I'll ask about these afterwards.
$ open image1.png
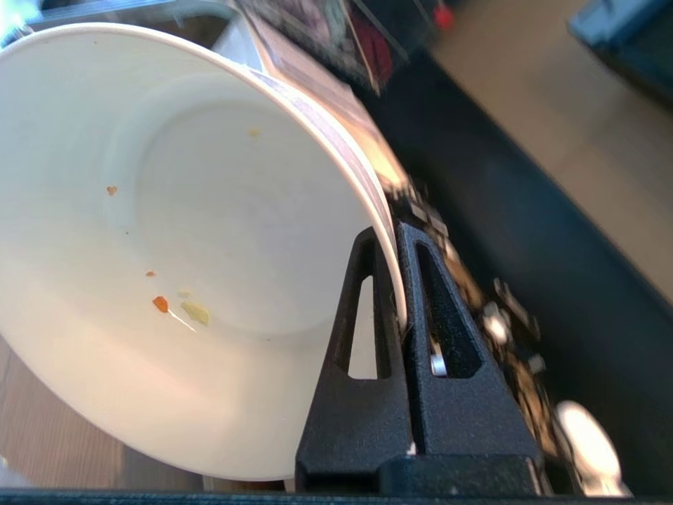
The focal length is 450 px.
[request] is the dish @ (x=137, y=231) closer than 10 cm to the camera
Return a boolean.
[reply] False
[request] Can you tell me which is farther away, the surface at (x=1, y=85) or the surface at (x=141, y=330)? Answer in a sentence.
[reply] Depth comparison of the surface at (x=1, y=85) and the surface at (x=141, y=330): the farther is the surface at (x=141, y=330).
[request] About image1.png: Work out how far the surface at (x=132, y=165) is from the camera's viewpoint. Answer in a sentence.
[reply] The range from the camera to the surface at (x=132, y=165) is 14.8 cm.
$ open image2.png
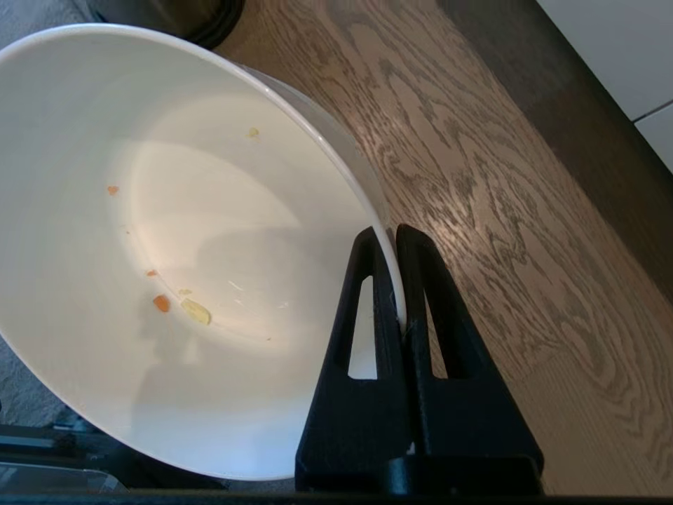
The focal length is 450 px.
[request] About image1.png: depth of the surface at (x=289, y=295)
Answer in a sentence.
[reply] The surface at (x=289, y=295) has a depth from the camera of 16.9 cm.
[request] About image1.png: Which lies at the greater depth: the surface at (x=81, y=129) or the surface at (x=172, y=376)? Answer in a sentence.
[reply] Measured from the camera, the farther of the surface at (x=81, y=129) and the surface at (x=172, y=376) is the surface at (x=172, y=376).
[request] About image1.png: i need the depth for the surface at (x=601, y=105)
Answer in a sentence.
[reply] The range from the camera to the surface at (x=601, y=105) is 73.1 cm.
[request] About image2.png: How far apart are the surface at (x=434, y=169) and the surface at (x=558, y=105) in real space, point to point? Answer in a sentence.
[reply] The segment joining the surface at (x=434, y=169) and the surface at (x=558, y=105) has a length of 19.6 cm.
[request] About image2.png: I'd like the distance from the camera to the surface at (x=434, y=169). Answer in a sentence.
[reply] From where the picture was taken, the surface at (x=434, y=169) is about 62.6 cm away.
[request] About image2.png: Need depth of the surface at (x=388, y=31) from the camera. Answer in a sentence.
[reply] The surface at (x=388, y=31) is at a depth of 64.1 cm.
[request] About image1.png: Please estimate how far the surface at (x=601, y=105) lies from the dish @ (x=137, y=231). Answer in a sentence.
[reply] The dish @ (x=137, y=231) lies at a distance from the surface at (x=601, y=105) of about 80.1 cm.
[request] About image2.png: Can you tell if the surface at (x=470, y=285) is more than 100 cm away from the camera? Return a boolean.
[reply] False
